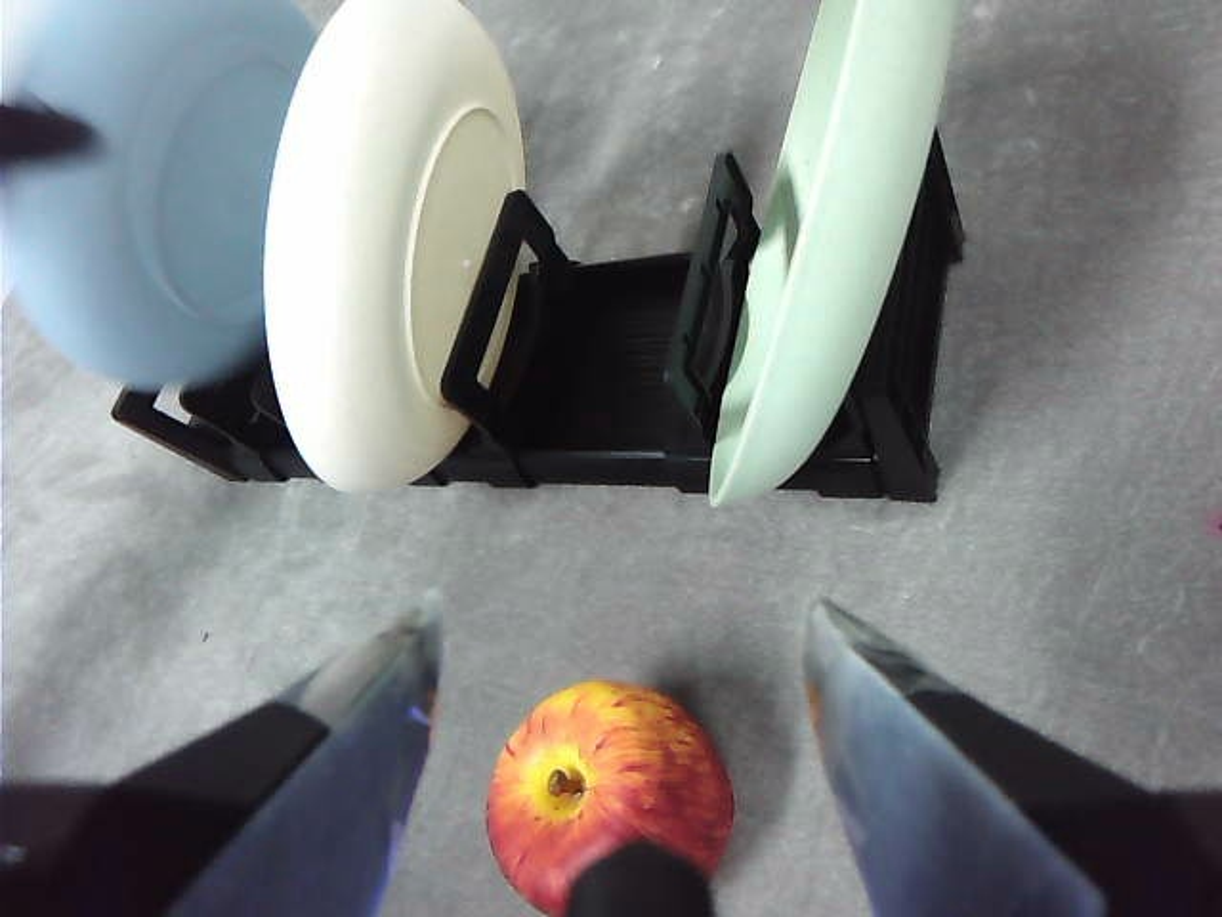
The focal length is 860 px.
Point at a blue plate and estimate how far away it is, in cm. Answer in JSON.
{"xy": [134, 239], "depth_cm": 32.7}
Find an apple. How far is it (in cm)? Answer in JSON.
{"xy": [608, 768], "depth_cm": 24.8}
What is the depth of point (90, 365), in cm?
34.8
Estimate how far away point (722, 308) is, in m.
0.35
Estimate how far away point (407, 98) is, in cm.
27.5
